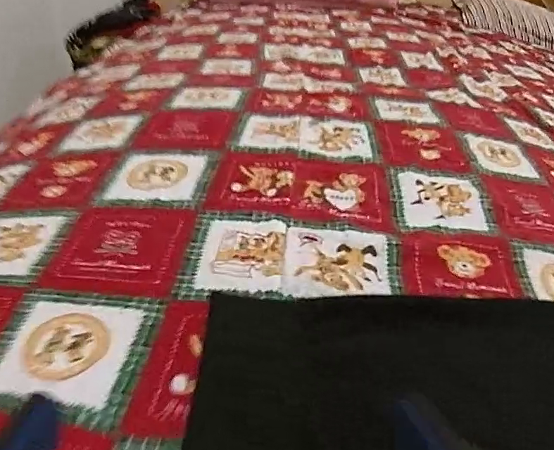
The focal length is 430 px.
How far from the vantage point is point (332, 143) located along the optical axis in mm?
422

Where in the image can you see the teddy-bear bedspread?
(110, 247)

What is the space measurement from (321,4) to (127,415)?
1260mm

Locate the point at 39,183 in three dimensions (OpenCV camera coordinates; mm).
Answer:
(-223, -45, 364)

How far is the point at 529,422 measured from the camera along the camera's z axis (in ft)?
0.596

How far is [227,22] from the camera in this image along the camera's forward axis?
0.949 meters

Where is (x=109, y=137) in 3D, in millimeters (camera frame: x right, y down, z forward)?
(-177, -98, 434)

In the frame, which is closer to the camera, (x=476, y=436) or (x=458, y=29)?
(x=476, y=436)

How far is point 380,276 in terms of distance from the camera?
0.910ft

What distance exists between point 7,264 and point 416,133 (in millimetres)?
410

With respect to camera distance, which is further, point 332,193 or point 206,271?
point 332,193

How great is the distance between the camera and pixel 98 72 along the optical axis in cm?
69.4

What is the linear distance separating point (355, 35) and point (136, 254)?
2.536 feet

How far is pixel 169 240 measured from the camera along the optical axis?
300mm

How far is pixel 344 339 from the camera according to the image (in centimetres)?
23.2

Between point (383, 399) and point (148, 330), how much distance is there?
136 millimetres

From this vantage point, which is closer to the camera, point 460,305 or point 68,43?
point 460,305

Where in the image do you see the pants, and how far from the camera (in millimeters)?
(483,381), 207 millimeters

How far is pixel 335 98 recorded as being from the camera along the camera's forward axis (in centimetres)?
52.4
